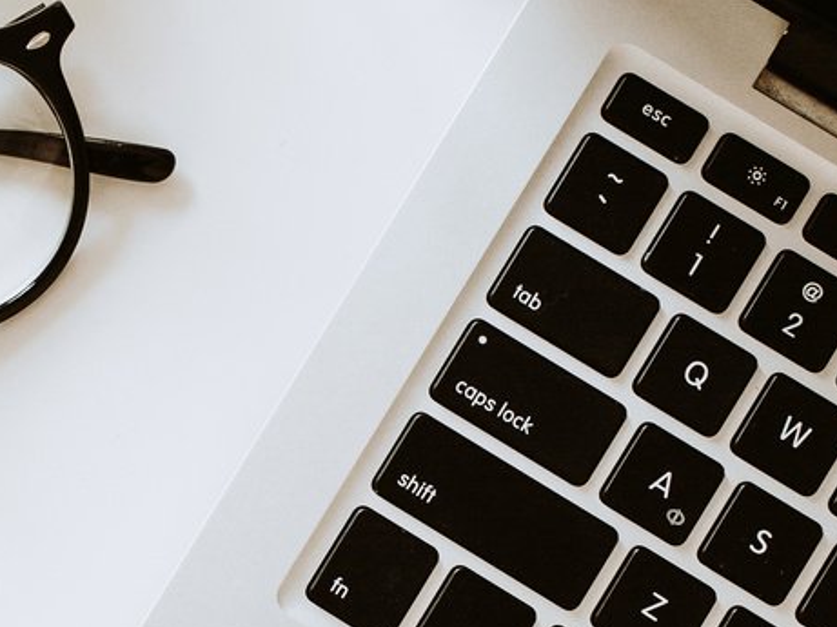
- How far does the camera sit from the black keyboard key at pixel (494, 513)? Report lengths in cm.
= 51.9
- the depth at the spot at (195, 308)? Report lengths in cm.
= 55.0
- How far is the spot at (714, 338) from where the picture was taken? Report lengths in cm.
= 51.8
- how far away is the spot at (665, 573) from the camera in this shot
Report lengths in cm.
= 51.6
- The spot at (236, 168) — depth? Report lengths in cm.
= 55.1
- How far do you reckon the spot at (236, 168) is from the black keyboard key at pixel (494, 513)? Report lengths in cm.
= 8.3
